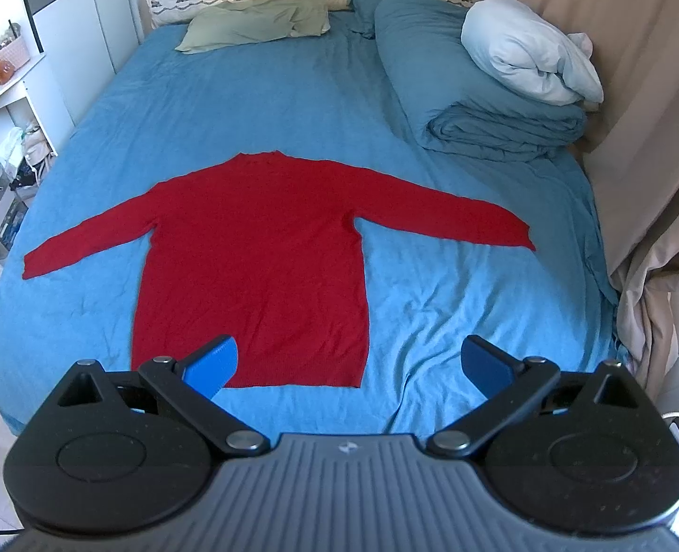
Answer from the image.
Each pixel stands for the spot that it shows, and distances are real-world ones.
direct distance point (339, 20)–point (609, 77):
50 inches
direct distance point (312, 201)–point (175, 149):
19 inches
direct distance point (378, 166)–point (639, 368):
34 inches
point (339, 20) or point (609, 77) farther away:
Point (339, 20)
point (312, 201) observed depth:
32 inches
